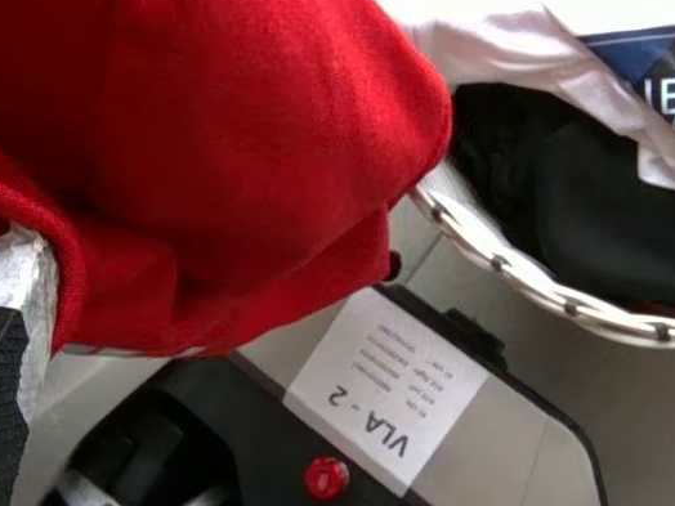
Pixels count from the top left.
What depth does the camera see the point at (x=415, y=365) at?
531mm

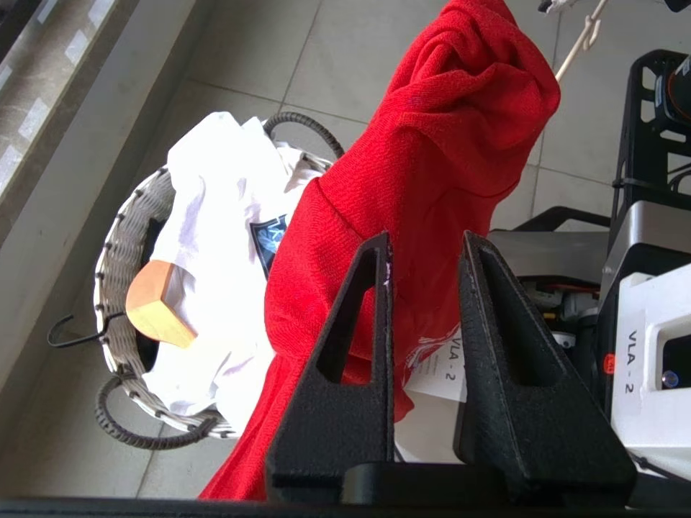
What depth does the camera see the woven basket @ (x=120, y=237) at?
627mm

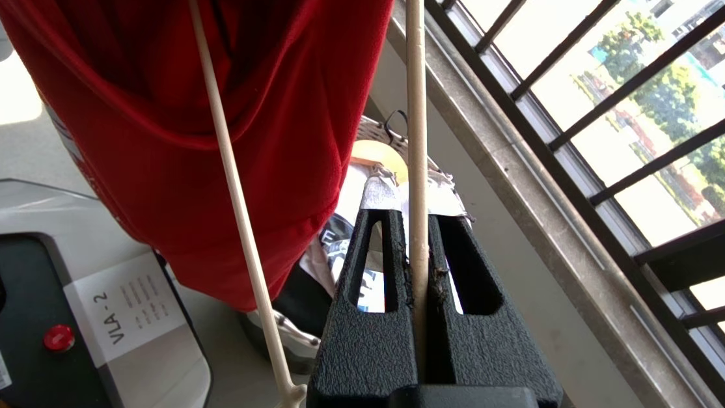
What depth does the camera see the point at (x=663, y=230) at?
757mm

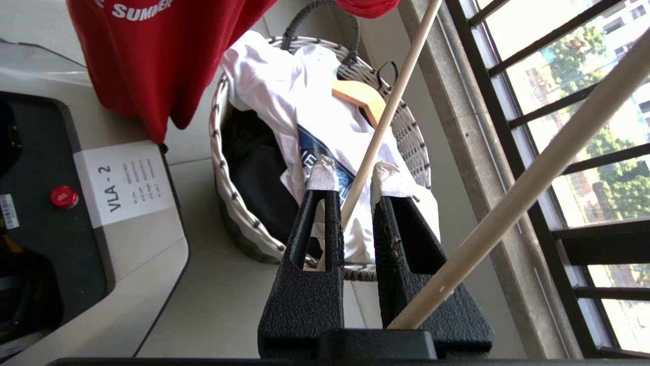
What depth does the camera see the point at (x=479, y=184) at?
732mm

